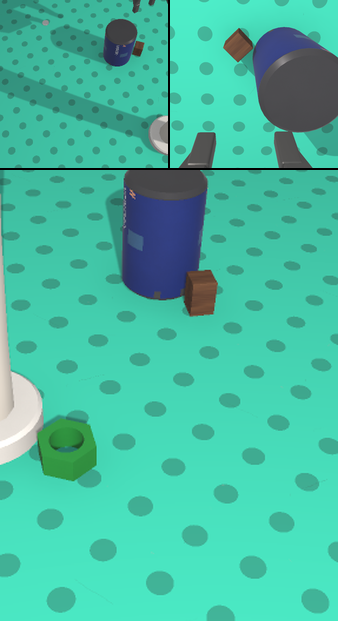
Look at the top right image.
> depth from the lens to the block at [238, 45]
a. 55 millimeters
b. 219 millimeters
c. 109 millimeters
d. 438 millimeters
b. 219 millimeters
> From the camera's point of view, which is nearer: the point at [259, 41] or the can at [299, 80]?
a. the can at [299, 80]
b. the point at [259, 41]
a. the can at [299, 80]
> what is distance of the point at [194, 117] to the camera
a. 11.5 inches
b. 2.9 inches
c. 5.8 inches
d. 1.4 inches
a. 11.5 inches
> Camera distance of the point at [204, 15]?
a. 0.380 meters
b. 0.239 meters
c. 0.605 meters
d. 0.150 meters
b. 0.239 meters
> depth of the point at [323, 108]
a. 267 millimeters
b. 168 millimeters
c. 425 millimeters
b. 168 millimeters
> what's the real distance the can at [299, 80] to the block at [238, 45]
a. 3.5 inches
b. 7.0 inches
a. 3.5 inches
